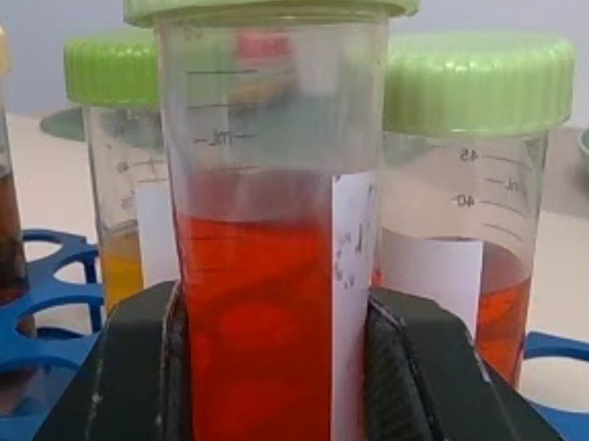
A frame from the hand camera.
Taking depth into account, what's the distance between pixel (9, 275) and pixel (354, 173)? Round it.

It's about 16 cm.

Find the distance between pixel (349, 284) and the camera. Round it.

It's roughly 10 cm from the lens.

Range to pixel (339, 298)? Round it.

Estimated at 9 cm.

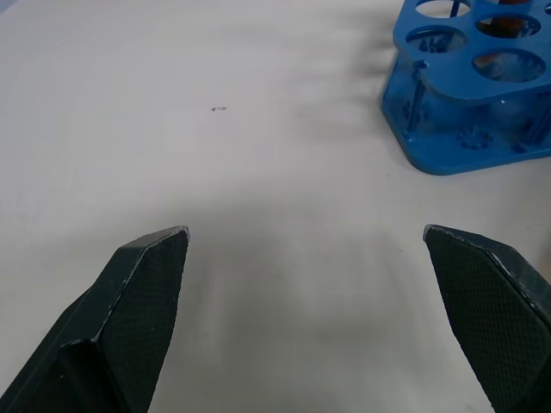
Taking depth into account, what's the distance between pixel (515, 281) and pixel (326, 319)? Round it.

It's about 7 cm.

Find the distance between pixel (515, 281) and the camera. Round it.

It's roughly 7 cm from the lens.

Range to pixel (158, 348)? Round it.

Estimated at 8 cm.

